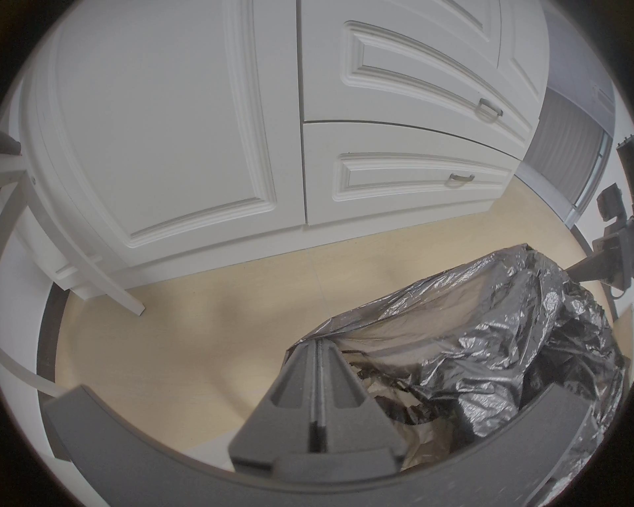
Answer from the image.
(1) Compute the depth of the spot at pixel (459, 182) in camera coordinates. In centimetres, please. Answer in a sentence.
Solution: Relative to the camera, the spot at pixel (459, 182) sits at a depth of 34.4 cm.
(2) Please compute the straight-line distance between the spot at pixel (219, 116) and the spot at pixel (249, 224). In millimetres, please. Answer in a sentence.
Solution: The distance separating the spot at pixel (219, 116) and the spot at pixel (249, 224) is roughly 173 mm.
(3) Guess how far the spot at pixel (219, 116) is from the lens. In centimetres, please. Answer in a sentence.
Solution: The distance from the camera to the spot at pixel (219, 116) is 14.8 cm.
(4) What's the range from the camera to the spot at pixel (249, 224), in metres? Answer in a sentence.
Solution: From the lens, the spot at pixel (249, 224) is about 0.282 m away.
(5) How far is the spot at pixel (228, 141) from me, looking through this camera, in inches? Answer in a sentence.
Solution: The spot at pixel (228, 141) is at a depth of 6.9 in.
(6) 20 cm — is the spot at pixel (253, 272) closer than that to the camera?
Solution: No.
